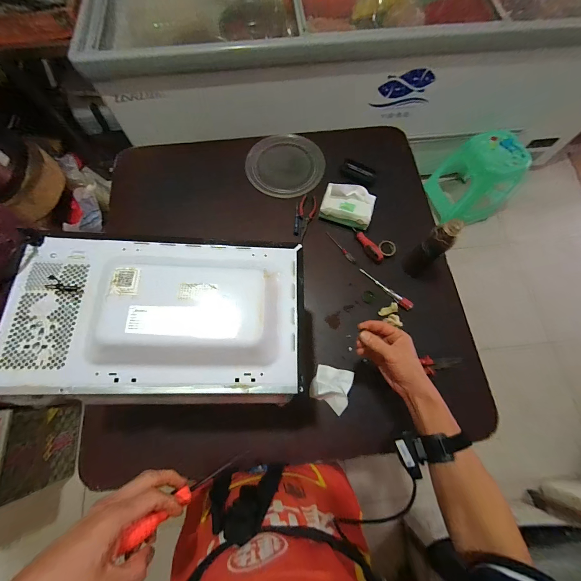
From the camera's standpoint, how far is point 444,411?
0.41 m

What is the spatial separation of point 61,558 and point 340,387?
19.14 inches

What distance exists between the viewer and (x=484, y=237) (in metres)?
1.55

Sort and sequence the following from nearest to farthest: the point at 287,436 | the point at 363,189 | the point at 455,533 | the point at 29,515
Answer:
the point at 455,533 → the point at 287,436 → the point at 363,189 → the point at 29,515

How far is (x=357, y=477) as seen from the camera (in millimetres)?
1219

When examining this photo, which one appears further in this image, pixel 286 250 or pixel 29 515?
pixel 29 515

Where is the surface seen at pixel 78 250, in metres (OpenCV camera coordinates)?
(-0.333, -0.063, 0.426)

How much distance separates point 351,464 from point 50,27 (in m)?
2.36

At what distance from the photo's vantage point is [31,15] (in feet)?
3.81

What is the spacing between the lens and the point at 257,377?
384mm

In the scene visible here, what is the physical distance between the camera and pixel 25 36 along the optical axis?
3.875 ft

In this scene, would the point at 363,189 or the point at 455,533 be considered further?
the point at 363,189

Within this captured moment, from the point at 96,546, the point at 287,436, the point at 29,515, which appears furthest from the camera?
the point at 29,515

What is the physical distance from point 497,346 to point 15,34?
285.5cm

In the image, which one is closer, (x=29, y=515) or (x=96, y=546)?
(x=96, y=546)

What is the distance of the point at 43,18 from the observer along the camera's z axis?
1.17 meters

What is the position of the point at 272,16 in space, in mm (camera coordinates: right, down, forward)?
(-99, -1523, 1509)

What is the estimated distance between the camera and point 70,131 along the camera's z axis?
1.60 metres

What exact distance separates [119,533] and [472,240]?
1.89 m

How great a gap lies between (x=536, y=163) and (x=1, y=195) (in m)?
2.85

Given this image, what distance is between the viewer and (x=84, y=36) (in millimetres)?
1084

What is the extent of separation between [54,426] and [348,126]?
194.2 centimetres

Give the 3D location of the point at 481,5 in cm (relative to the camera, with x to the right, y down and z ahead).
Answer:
(82.7, -123.7, 117.5)
